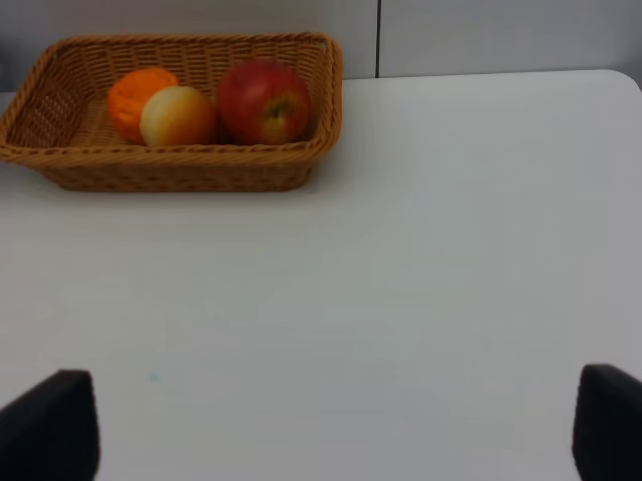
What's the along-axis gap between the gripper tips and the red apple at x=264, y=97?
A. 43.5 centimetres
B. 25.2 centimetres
A
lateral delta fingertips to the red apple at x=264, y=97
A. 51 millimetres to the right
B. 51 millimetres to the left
B
